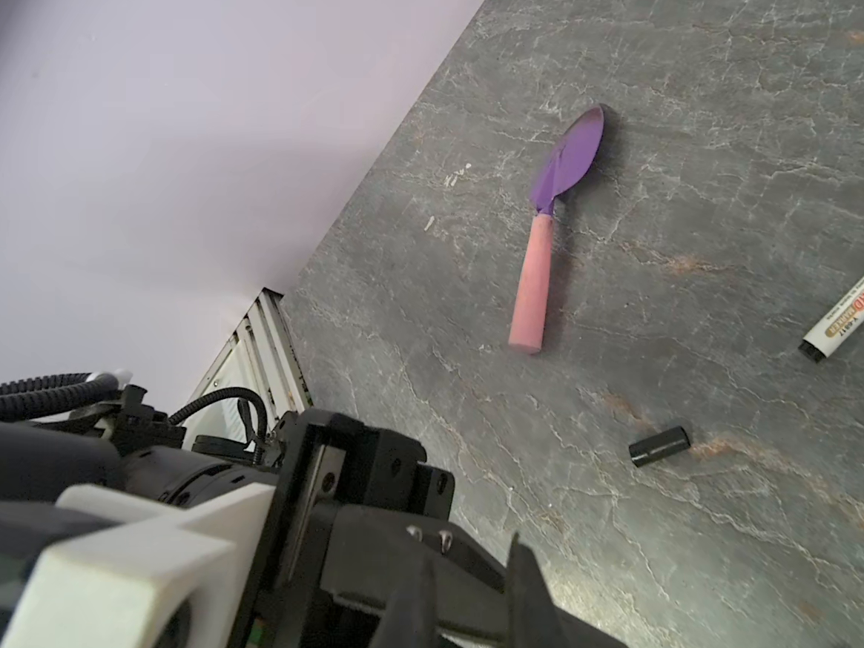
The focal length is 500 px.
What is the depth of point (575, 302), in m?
0.38
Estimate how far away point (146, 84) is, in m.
0.51
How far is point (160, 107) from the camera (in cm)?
52.7
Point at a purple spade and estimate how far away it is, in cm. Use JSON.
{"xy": [532, 288], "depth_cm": 38.1}
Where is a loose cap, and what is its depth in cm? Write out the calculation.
Location: (658, 445)
Edge pixels: (630, 456), (688, 435)
Size in the image = √((688 − 630)² + (456 − 435)²) = 62 px
Physical size ≈ 3.5 cm
Distance from the camera = focal length × physical size ÷ size in the image = 500 × 3.5 ÷ 62 = 28.2 cm
